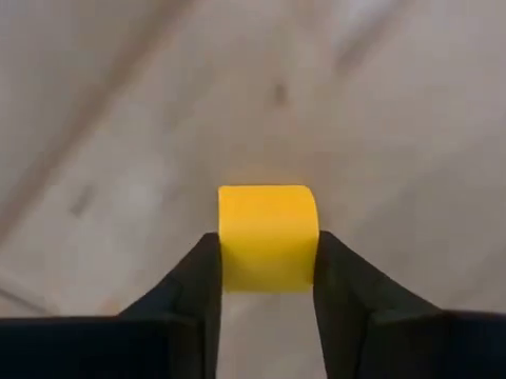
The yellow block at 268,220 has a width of 2.7 centimeters.
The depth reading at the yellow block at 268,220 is 9.4 centimeters.
